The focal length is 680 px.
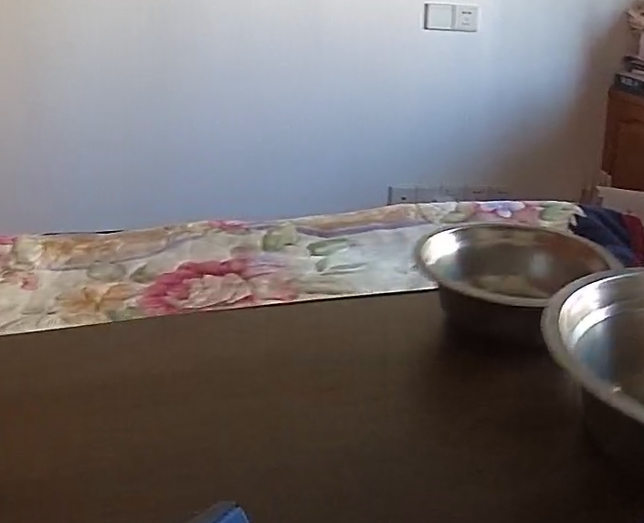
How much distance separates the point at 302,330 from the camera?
41.4cm

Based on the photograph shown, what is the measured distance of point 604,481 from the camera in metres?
0.272

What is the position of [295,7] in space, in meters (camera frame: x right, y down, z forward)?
(-0.104, -0.771, 1.976)

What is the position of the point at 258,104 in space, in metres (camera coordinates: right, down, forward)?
(-0.206, -0.483, 2.061)

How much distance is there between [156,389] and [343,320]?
126 millimetres

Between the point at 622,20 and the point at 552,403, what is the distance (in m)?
2.174

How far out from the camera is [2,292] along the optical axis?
111.9cm

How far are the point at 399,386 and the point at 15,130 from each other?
1970mm

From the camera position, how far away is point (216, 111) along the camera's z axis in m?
2.052

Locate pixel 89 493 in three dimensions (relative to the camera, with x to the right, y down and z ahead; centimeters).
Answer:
(-10.8, 9.9, 28.1)

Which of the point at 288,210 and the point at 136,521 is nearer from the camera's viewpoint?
the point at 136,521

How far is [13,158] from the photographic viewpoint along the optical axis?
1.993m

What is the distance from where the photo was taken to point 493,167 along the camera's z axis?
2.226 metres

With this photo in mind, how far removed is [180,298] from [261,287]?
0.139 m

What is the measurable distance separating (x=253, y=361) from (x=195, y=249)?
37.54 inches

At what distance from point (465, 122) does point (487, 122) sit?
7.6cm

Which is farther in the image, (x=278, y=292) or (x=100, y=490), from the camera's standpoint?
(x=278, y=292)

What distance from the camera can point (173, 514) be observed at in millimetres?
268

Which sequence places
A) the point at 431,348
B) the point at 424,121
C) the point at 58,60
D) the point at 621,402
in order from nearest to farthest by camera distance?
the point at 621,402, the point at 431,348, the point at 58,60, the point at 424,121

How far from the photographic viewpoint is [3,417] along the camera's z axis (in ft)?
1.109

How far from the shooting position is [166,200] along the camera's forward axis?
212.1cm

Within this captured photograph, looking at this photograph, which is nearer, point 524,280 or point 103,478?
point 103,478

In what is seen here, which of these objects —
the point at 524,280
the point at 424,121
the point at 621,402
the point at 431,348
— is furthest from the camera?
the point at 424,121
